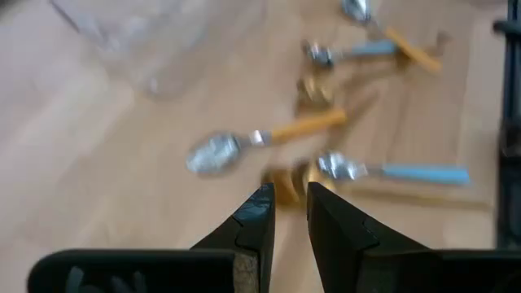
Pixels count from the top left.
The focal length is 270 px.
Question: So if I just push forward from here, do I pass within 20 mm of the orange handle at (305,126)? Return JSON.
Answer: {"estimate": false}

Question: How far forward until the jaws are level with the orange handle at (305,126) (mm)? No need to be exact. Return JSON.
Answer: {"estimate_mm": 198}

